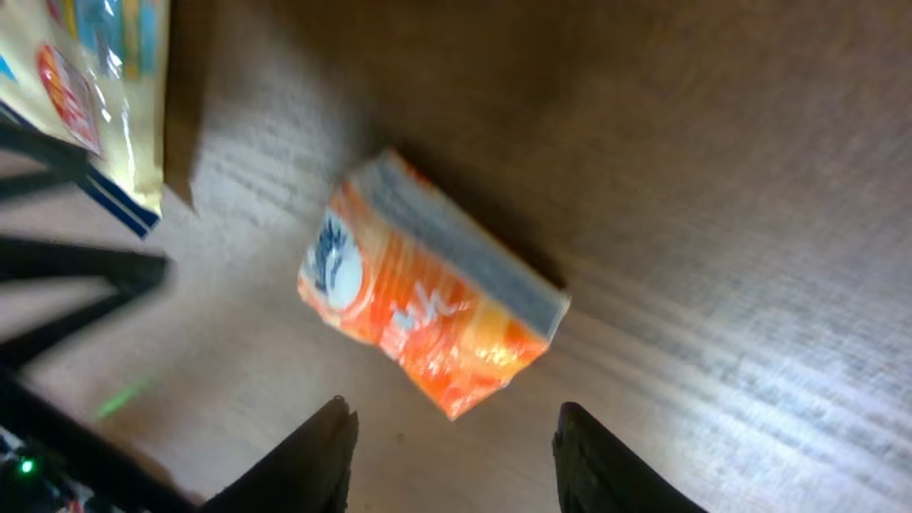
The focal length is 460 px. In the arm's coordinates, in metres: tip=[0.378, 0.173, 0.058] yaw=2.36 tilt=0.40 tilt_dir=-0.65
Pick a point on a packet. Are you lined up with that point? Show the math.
Packet: at (413, 282)
Going straight down, the gripper lands at: (503, 330)
Offset right in the image ≈ -0.026 m
Offset up in the image ≈ 0.009 m
Image right, in the arm's axes = (cos(yaw), sin(yaw)) = (cos(2.36), sin(2.36)) = (-0.710, 0.704)
Image up, in the arm's axes = (-sin(yaw), cos(yaw)) = (-0.704, -0.710)
Move = offset right × image right + offset up × image up = -0.026 × (-0.710, 0.704) + 0.009 × (-0.704, -0.710) = (0.012, -0.025) m
Goal = tip + move = (0.378, 0.173) + (0.012, -0.025) = (0.390, 0.148) m
Distance to move = √(0.012² + (-0.025)²) = 0.028 m
Lined up (within 0.02 m)? 0.028 ≥ 0.02, so no
